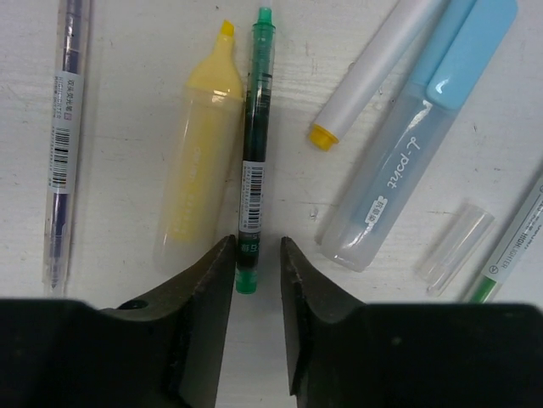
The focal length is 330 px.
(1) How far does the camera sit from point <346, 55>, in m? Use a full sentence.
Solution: In this image, the depth of point <346, 55> is roughly 0.133 meters.
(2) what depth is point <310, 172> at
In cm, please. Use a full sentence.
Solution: Point <310, 172> appears at a camera distance of 14.4 centimeters.
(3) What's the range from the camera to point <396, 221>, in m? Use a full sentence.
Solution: From the viewpoint of this photo, point <396, 221> is 0.149 meters away.
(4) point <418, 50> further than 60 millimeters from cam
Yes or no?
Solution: Yes.
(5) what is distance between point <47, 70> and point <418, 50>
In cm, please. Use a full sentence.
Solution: Between point <47, 70> and point <418, 50>, the distance is 14.9 centimeters.
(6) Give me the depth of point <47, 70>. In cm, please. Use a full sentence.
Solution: The z-distance from the camera to point <47, 70> is 13.3 centimeters.
